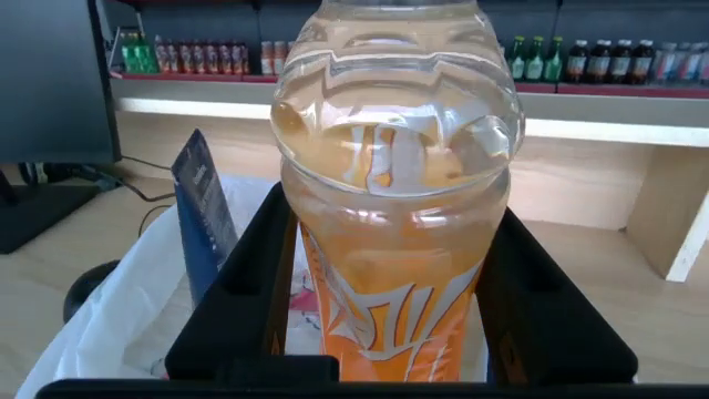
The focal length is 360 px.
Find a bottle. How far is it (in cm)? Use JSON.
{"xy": [552, 64], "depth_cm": 159.7}
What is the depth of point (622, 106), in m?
0.380
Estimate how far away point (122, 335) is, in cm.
26.8
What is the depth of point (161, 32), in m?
1.818
